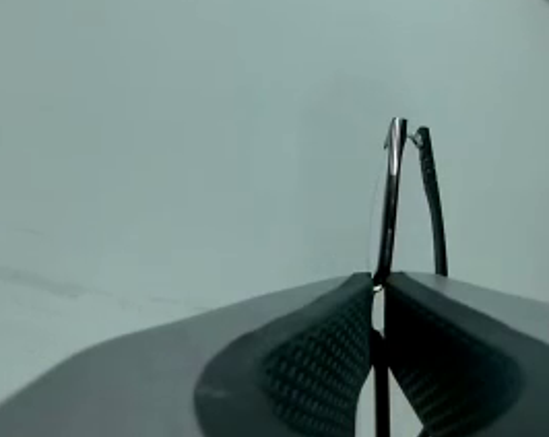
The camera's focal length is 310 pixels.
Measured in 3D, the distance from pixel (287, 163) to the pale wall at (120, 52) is 32 cm.
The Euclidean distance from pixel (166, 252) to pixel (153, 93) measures 23 cm.
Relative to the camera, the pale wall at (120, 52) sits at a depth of 44 cm.
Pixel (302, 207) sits 52 cm from the camera.
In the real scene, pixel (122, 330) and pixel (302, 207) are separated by 33 cm, point to point.
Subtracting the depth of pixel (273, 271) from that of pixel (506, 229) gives 12 cm.
